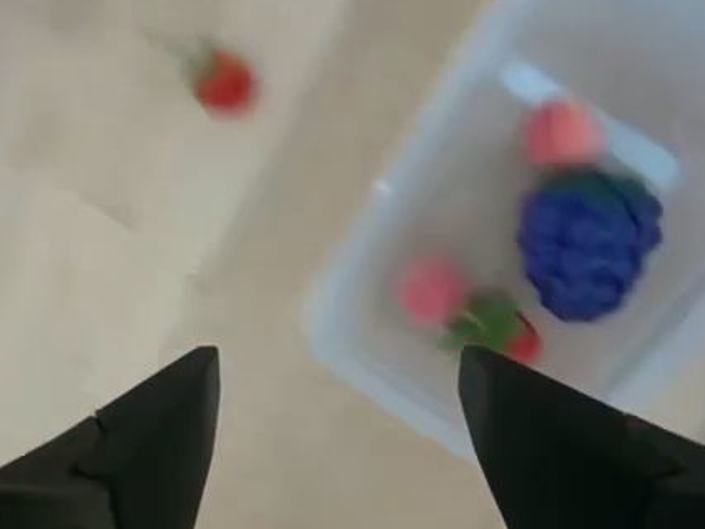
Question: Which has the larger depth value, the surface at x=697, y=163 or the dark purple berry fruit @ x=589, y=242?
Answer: The surface at x=697, y=163

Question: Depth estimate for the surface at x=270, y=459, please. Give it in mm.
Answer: About 282 mm

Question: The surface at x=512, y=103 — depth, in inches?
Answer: About 9 in

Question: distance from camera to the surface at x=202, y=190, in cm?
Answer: About 26 cm

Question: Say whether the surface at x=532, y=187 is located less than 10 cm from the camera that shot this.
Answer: No

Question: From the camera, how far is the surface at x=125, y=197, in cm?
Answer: About 26 cm

